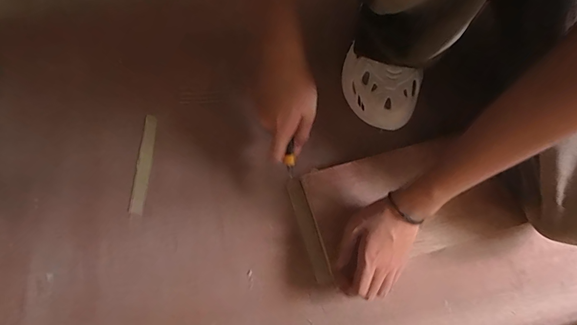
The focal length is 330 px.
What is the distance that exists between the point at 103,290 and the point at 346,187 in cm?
37.0

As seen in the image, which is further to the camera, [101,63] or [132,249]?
[101,63]

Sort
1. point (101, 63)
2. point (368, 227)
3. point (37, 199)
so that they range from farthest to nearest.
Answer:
point (101, 63) → point (37, 199) → point (368, 227)

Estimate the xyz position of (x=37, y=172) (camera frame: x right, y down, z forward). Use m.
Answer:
(-0.364, 0.014, 0.455)

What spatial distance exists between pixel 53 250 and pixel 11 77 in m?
0.29

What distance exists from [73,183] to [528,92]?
555 mm

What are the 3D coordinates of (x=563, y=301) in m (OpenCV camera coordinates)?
(0.370, 0.188, 0.462)

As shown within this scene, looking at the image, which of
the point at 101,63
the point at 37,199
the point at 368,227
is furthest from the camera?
the point at 101,63

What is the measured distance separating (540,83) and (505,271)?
29.4 centimetres

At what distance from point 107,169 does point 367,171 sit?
0.38 meters

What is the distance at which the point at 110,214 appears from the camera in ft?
1.52

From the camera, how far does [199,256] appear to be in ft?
1.49

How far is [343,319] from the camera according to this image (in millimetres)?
447

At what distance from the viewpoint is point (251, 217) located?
475 millimetres

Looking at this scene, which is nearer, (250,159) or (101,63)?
(250,159)

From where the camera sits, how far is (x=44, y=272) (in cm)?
44.0

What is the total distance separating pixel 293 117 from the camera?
0.41 m

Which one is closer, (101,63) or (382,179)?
(382,179)

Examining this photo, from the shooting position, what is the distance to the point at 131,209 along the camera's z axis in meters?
0.47

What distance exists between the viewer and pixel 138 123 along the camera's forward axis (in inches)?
19.85

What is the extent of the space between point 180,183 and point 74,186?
0.506ft

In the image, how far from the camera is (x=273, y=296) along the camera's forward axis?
44.8 cm

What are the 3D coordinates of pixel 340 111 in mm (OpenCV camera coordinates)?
(88, -86, 563)
